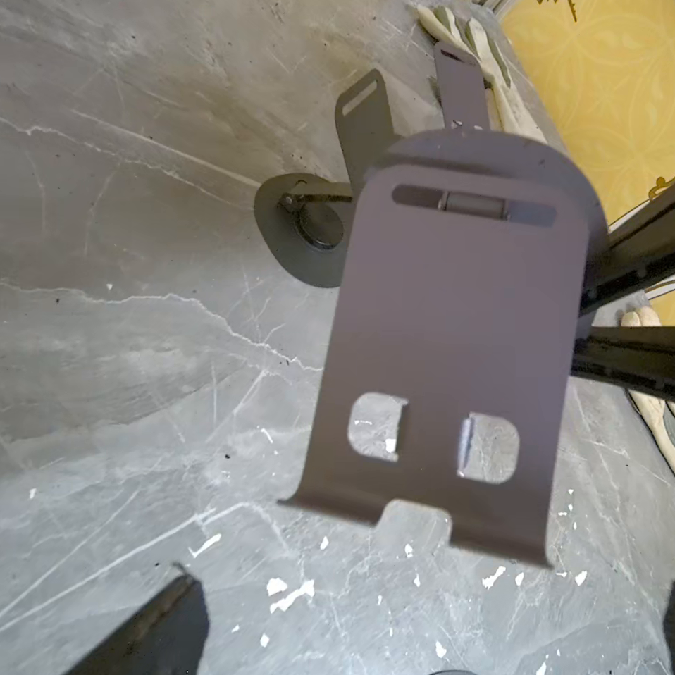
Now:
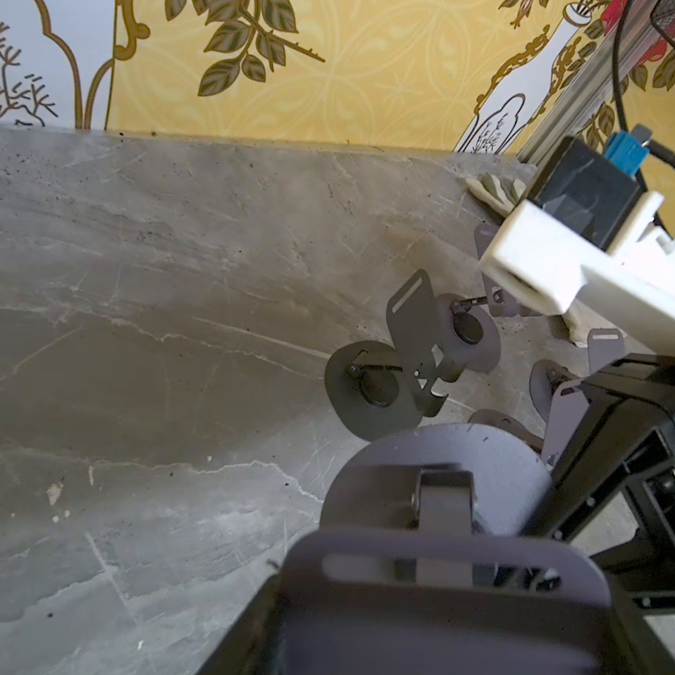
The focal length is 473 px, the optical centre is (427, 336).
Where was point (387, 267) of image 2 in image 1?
[325, 92]
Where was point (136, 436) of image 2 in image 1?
[1, 250]
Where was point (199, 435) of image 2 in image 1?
[92, 257]
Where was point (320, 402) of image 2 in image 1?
[250, 236]
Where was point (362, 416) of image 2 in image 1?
[301, 257]
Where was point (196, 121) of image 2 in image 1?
out of view
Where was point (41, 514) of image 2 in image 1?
out of view
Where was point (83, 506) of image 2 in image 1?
out of view
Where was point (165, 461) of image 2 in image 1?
[47, 284]
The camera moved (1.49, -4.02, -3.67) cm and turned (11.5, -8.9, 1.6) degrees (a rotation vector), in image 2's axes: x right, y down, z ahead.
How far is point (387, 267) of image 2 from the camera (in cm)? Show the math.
Same point in image 1: (325, 92)
Lens distortion: small, but non-square pixels can throw off triangulation
Depth ~ 45.9 cm
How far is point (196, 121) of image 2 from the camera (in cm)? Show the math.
Same point in image 1: out of view, so can't triangulate
Depth ~ 43.1 cm
